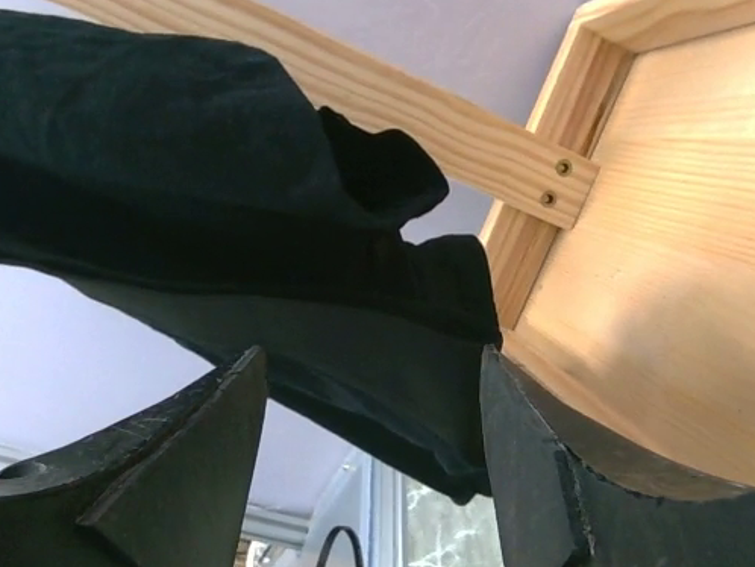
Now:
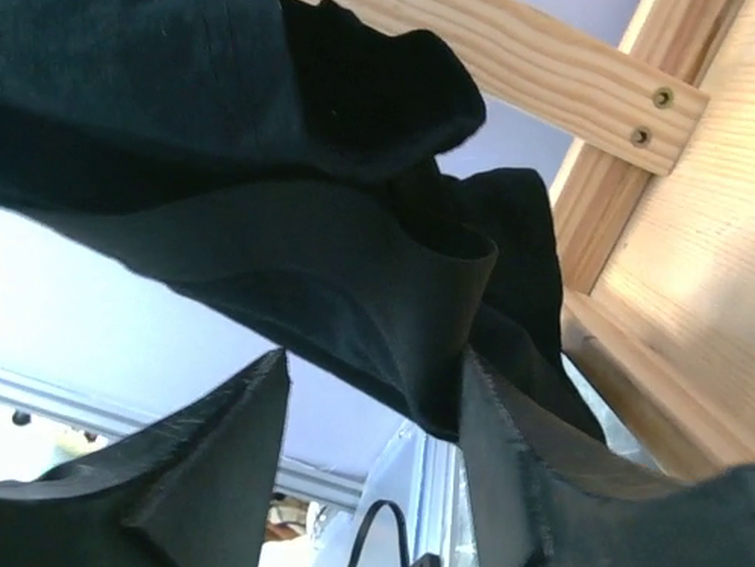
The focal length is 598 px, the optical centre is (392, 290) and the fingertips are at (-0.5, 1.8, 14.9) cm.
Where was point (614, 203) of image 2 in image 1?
[530, 253]
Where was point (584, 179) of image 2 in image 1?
[504, 234]
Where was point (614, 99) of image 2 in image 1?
[526, 169]
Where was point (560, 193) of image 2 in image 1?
[486, 246]
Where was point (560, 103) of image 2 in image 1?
[483, 173]
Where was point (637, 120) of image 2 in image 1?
[545, 185]
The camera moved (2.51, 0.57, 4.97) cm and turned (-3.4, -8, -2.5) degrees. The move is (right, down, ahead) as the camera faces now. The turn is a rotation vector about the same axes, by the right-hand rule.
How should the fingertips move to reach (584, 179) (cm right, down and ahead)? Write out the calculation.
Same point in image 1: (504, 234)
Lens distortion: small
With the camera's turn undone = (504, 234) rotated by (3.4, 8, 2.5) degrees = (598, 202)
Disparity in y = 202 - 179 = 23 px
Pixels from centre = 202 - 290 = -88 px
Depth = (focal length * move down - pixels from centre * move ahead) / disparity = (598 * 0.57 - (-88) * 4.97) / 23 = (340.86 - (-437.36)) / 23 = 778.22 / 23 = 33.8 cm
Right of the camera = (x - centre x) * depth / focal length = (584 - 392) * 33.8 / 598 = 10.9 cm
Down from the camera = (y - centre y) * depth / focal length = (179 - 290) * 33.8 / 598 = -6.3 cm
From the fingertips = (right, down, depth) - fingertips = (10.9, -6.3, 33.8) - (-0.5, 1.8, 14.9) = (11.4, -8.1, 18.9) cm
If I closed now, would that point be between the fingertips? no
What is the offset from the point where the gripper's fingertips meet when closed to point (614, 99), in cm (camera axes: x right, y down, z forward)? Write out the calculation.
Same point in image 1: (526, 169)
Lens distortion: small
With the camera's turn undone = (526, 169) rotated by (3.4, 8, 2.5) degrees = (626, 134)
Disparity in y = 134 - 99 = 35 px
Pixels from centre = 134 - 290 = -156 px
Depth = (focal length * move down - pixels from centre * move ahead) / disparity = (598 * 0.57 - (-156) * 4.97) / 35 = (340.86 - (-775.32)) / 35 = 1116.18 / 35 = 31.9 cm
Right of the camera: about 12.0 cm
Down from the camera: about -10.4 cm
From the fingertips = (right, down, depth) - fingertips = (12.0, -10.4, 31.9) - (-0.5, 1.8, 14.9) = (12.5, -12.2, 17.0) cm
If I closed now, would that point be between the fingertips? no
